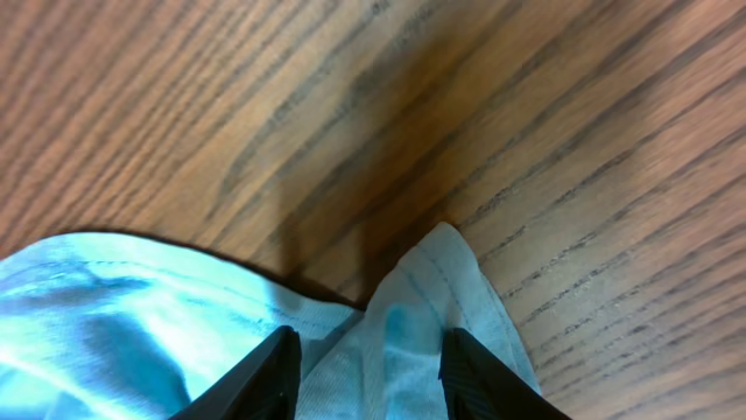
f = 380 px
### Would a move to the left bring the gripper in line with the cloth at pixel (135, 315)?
Yes

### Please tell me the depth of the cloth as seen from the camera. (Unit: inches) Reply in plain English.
About 4.4 inches.

